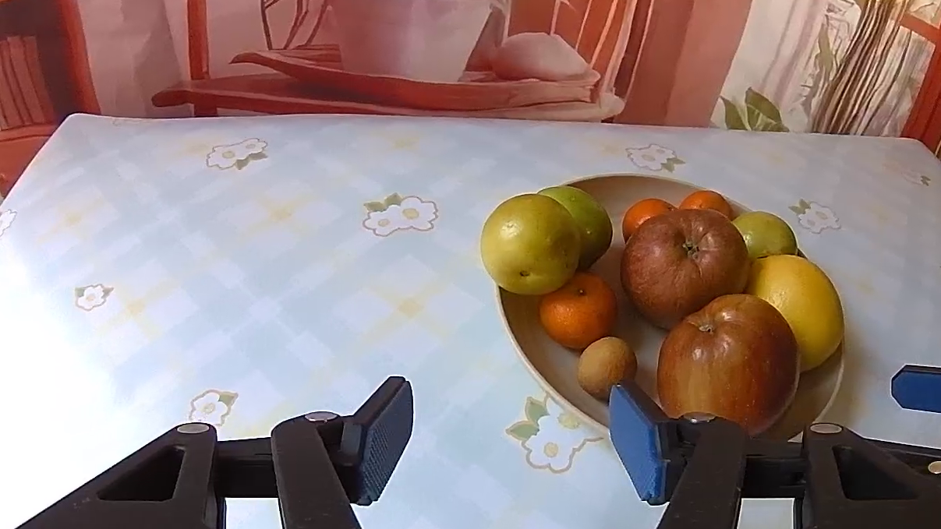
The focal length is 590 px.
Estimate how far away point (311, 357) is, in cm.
26.9
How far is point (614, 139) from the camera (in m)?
0.445
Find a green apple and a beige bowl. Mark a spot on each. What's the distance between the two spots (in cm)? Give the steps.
Green apple: pixel (529, 237), depth ~ 25.5 cm
Beige bowl: pixel (551, 364), depth ~ 26.9 cm
Gap in the image plane ~ 6.0 cm
Depth gap = 26.9 - 25.5 = 1.4 cm
Straight-line distance = sqrt(gap in the image plane**2 + depth gap**2) = sqrt(6.0**2 + 1.4**2) = 6.2 cm
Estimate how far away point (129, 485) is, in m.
0.071
